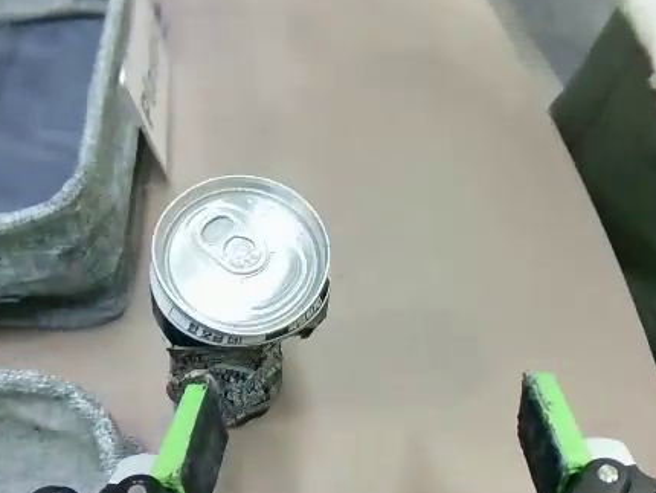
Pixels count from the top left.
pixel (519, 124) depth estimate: 41.4 cm
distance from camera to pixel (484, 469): 26.4 cm
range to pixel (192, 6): 42.8 cm
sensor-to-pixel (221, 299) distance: 15.6 cm
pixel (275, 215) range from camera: 17.1 cm
